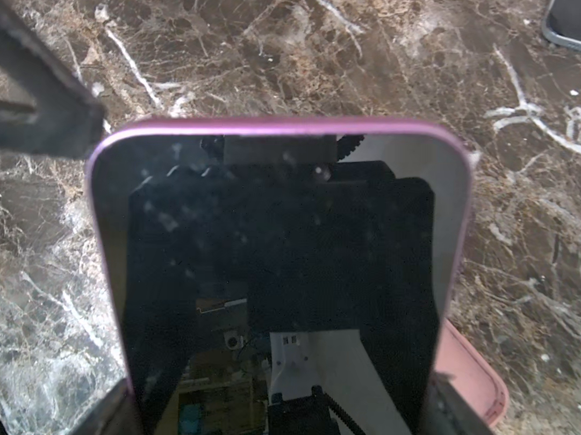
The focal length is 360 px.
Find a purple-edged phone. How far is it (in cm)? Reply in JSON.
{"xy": [237, 370], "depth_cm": 8.1}
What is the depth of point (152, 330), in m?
0.078
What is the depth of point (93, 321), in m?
0.249
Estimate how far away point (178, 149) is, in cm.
6.5
